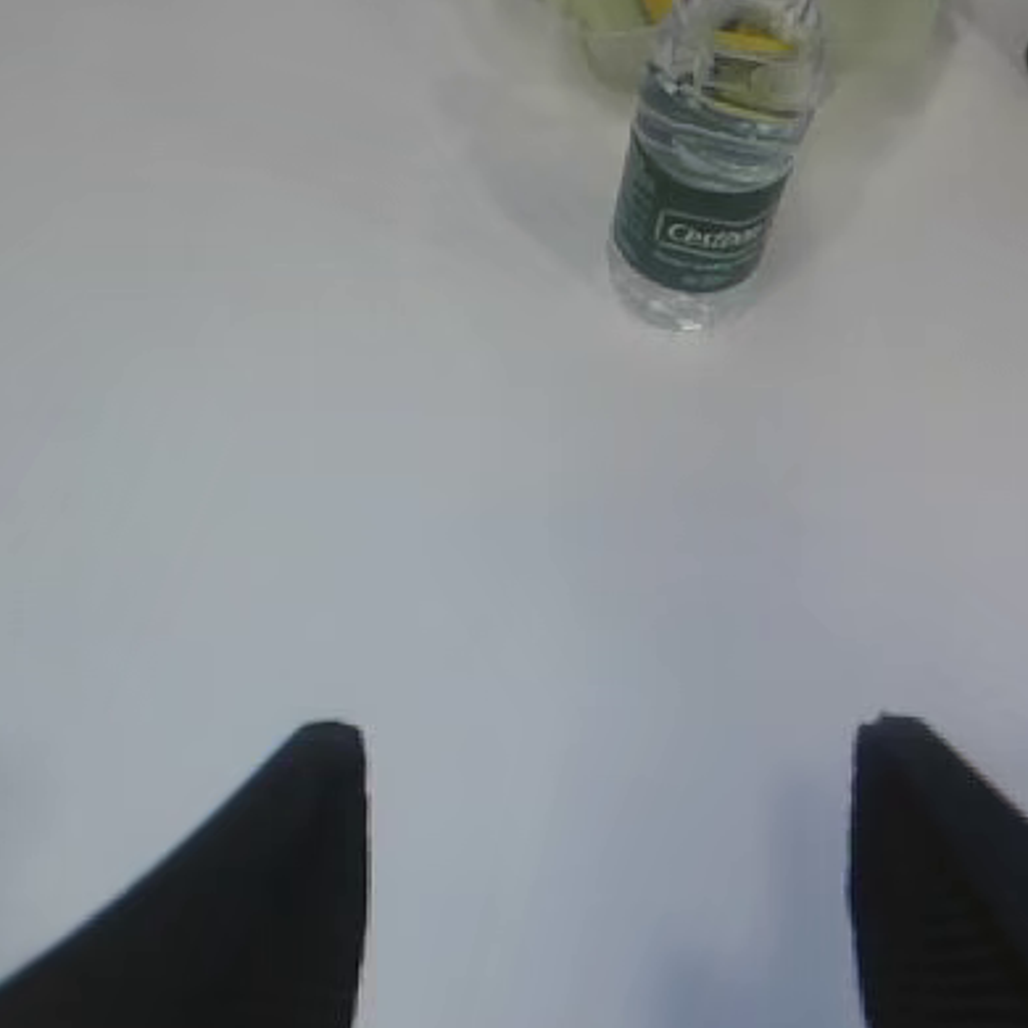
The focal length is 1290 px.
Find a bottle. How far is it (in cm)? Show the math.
Location: (731, 90)
Edges: (646, 69), (808, 124)
Size in the image = sqrt((808 - 646)^2 + (124 - 69)^2) = 171 px
Actual size ≈ 5.7 cm
Depth = focal length * actual size / size in the image = 1290 * 5.7 / 171 = 43.0 cm
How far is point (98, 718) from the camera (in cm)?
40.2
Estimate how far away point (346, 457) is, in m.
0.46
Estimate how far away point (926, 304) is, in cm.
53.4
